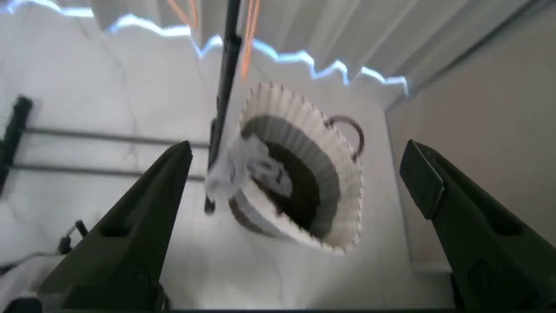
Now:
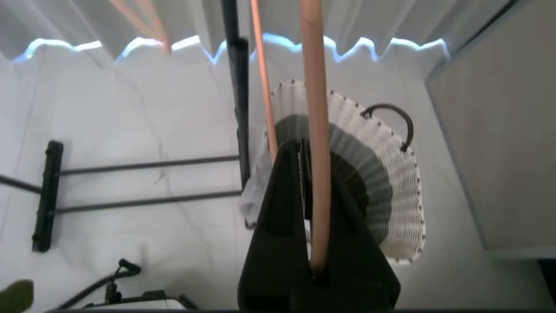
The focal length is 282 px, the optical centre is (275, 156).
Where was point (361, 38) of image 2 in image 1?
[337, 61]
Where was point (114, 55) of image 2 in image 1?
[102, 26]
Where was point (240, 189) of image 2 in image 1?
[204, 174]
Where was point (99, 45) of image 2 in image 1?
[90, 14]
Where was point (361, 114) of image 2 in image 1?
[325, 124]
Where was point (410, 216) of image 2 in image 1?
[350, 215]
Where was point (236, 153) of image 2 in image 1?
[207, 143]
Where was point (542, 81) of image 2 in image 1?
[471, 126]
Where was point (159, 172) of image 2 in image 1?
[129, 147]
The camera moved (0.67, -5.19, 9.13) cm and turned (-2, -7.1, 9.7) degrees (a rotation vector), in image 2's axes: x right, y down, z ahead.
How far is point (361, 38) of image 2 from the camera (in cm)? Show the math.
Match in image 1: (337, 61)
Lens distortion: small
With the camera's turn undone = (337, 61) rotated by (2, 7.1, -9.7) degrees = (357, 34)
Disparity in x = 357 − 361 = -4 px, too small to triangulate
Estimated depth ≈ 128.9 cm
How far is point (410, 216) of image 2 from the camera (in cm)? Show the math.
Match in image 1: (350, 215)
Lens distortion: small
With the camera's turn undone = (350, 215) rotated by (2, 7.1, -9.7) degrees = (397, 190)
Disparity in y = 190 − 216 = -26 px
Pixels from centre = 190 − 156 = 34 px
Depth = (focal length × move down − pixels from centre × move ahead) ÷ disparity = (282 × (-5.19) − 34 × 9.13) ÷ (-26) = (-1463.58 − 310.42) ÷ (-26) = -1774 ÷ (-26) = 68.2 cm
